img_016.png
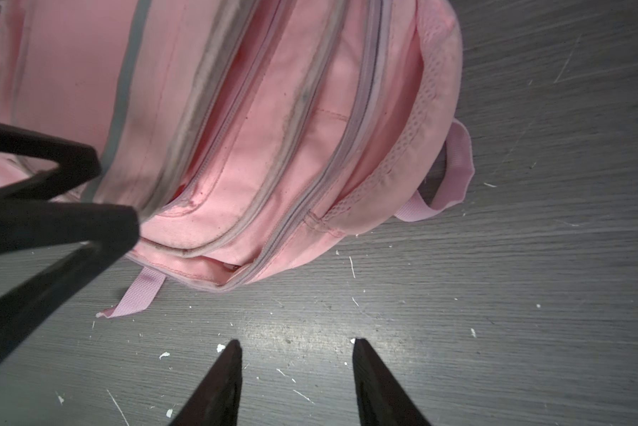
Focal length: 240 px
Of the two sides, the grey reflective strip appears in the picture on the left.
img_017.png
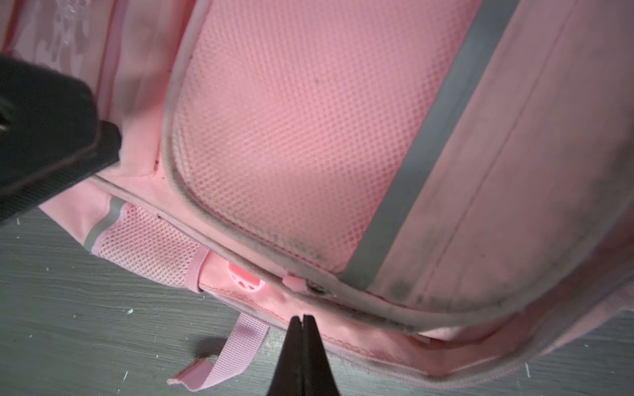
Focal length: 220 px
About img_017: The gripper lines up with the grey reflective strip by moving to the right.
